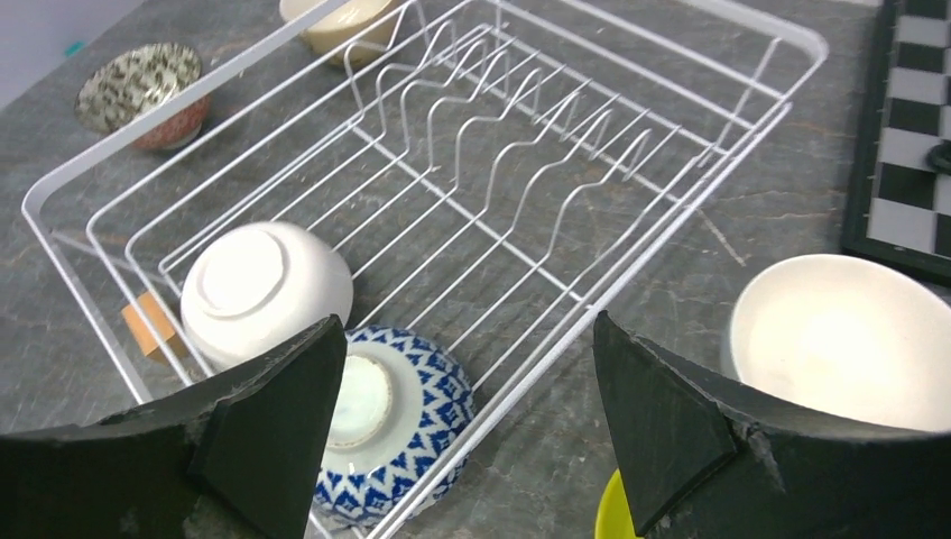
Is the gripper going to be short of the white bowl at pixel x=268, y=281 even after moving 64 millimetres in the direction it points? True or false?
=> True
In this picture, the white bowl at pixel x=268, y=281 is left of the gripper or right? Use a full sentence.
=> Horizontally, the white bowl at pixel x=268, y=281 is offset from the gripper to the left.
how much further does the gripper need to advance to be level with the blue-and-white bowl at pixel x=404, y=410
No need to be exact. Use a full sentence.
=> Looking down the gripper's axis, the fingertips are behind the blue-and-white bowl at pixel x=404, y=410 by 19 millimetres.
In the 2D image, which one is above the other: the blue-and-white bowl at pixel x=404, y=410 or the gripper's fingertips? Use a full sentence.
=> The gripper's fingertips appear above the blue-and-white bowl at pixel x=404, y=410 in the 2D image.
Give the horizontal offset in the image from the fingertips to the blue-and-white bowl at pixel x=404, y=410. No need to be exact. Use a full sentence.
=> The lateral move that lines the hand up with the blue-and-white bowl at pixel x=404, y=410 is 33 millimetres left.
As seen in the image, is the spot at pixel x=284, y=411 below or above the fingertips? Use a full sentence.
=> In the image, the spot at pixel x=284, y=411 is below the fingertips.
